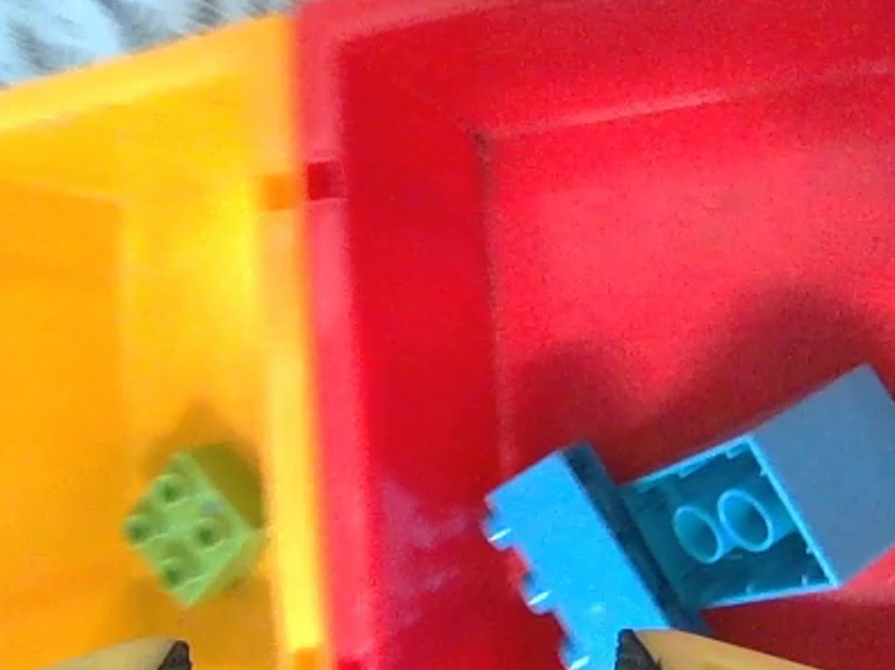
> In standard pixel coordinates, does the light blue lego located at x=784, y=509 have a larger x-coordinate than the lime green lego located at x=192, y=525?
yes
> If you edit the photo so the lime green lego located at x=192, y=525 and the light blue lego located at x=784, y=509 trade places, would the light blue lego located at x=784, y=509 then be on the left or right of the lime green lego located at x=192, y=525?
left
